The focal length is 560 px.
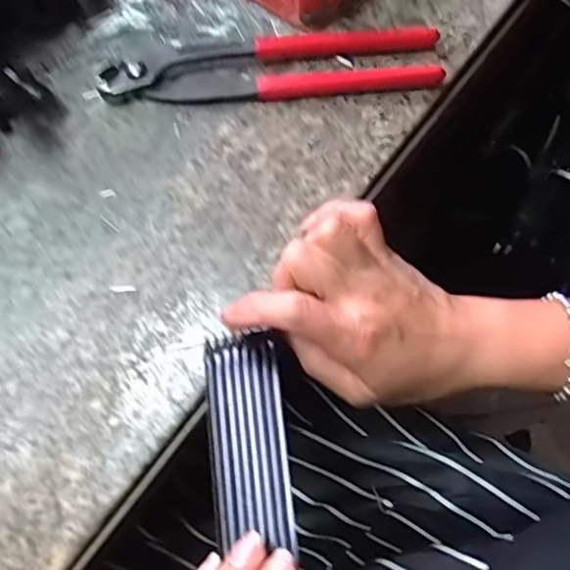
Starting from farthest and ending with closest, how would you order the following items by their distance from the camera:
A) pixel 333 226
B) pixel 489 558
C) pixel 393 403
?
pixel 489 558
pixel 393 403
pixel 333 226

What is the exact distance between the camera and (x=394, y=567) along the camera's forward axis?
0.36 meters

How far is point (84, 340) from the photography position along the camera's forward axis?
0.30m

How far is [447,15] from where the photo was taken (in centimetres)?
34.0

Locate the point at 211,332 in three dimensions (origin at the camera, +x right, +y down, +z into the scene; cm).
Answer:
(-3.9, 2.5, 29.5)

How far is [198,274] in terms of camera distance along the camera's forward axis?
306mm

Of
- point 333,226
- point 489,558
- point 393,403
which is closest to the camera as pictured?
point 333,226

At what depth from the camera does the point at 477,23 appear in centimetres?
33.8

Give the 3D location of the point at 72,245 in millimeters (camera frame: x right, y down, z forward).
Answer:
(-118, -22, 314)

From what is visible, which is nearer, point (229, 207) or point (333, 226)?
point (333, 226)

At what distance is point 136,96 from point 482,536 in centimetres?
34.4

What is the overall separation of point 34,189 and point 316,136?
165 millimetres

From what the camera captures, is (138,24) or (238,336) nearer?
(238,336)

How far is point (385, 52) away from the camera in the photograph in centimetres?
33.4

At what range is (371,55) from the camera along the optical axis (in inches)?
13.18

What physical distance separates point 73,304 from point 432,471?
0.25 metres

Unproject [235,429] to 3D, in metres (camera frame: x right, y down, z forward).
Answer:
(-0.023, 0.068, 0.267)

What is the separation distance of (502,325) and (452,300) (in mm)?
29

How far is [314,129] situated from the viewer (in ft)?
1.07

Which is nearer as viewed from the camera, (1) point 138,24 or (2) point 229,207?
(2) point 229,207

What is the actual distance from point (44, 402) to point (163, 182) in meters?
0.13

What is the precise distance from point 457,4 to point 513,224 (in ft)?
2.05

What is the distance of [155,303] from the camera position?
0.30 metres
